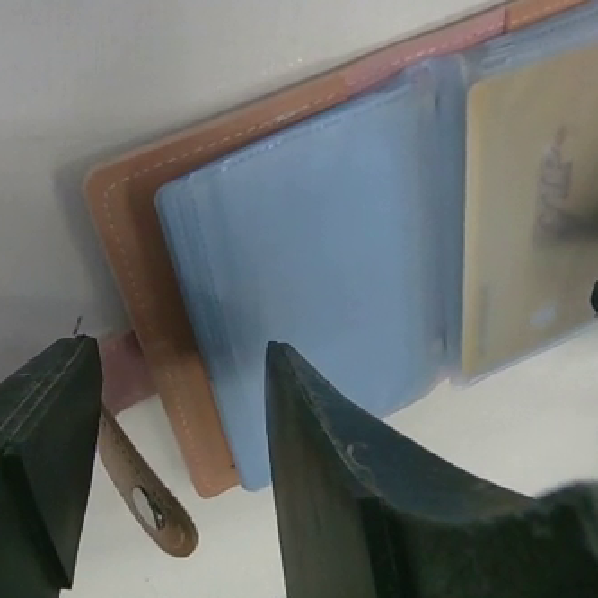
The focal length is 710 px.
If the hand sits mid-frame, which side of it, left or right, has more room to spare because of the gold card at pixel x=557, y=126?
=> left
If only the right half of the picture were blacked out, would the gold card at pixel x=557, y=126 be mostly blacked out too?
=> yes
